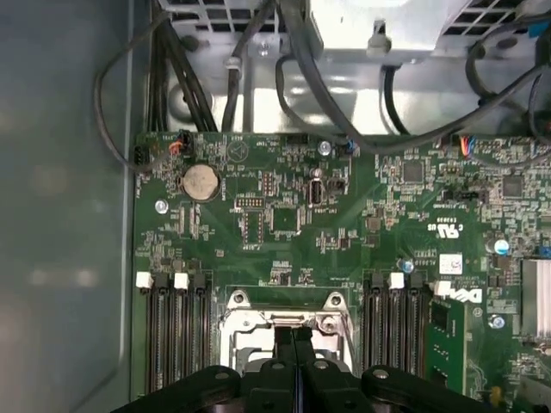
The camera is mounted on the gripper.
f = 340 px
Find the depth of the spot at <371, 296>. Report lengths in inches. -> About 7.6 inches.
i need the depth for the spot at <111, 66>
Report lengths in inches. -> About 6.6 inches.
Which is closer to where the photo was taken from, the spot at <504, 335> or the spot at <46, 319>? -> The spot at <46, 319>.
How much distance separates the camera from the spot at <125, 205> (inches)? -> About 7.6 inches.
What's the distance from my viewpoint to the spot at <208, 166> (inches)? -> About 7.6 inches.
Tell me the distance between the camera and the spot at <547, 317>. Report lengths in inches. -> About 7.3 inches.
